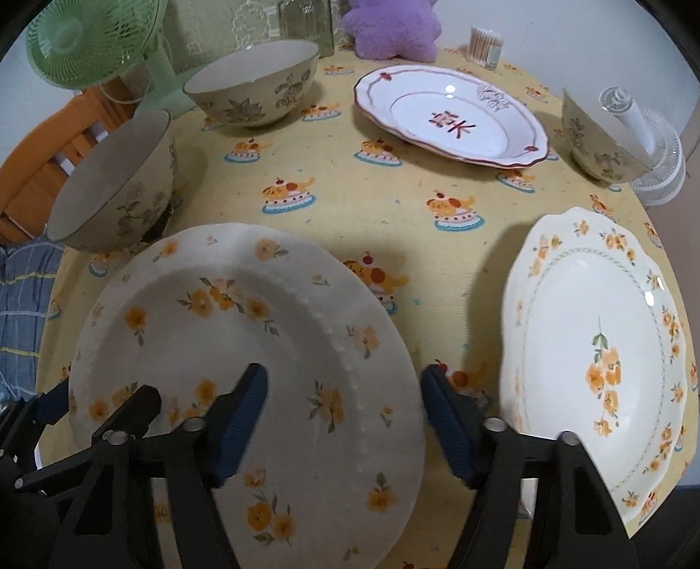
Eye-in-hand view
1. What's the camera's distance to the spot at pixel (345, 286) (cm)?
12.0 centimeters
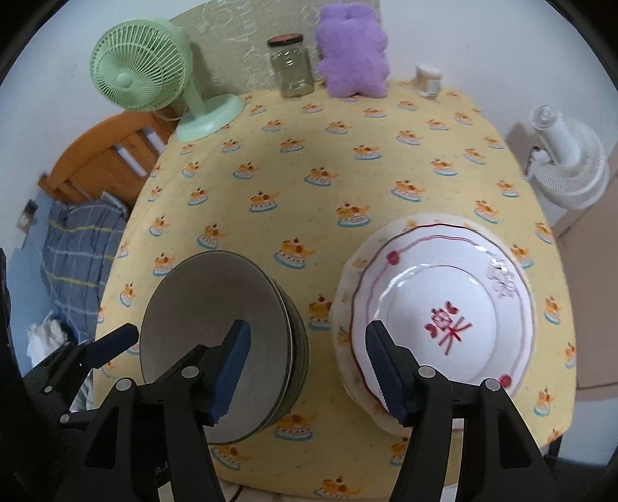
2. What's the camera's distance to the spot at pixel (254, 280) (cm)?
13.6 centimeters
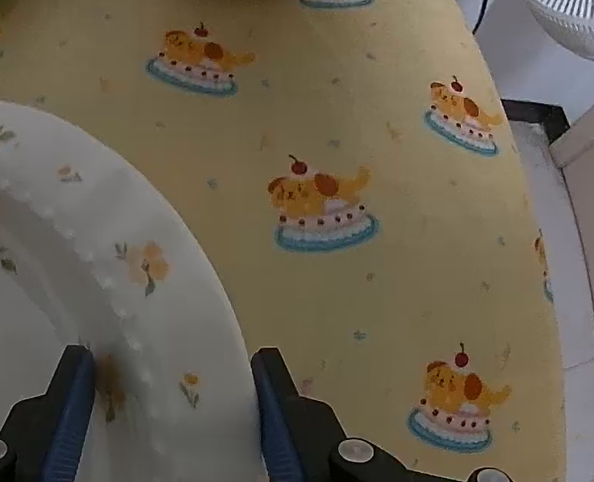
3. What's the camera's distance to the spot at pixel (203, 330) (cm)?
10.7 centimeters
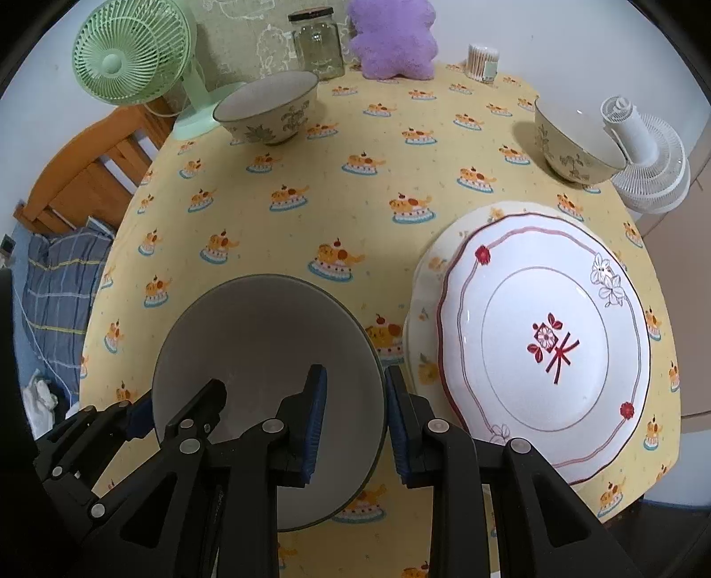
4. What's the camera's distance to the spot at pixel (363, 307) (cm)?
19.8 centimeters
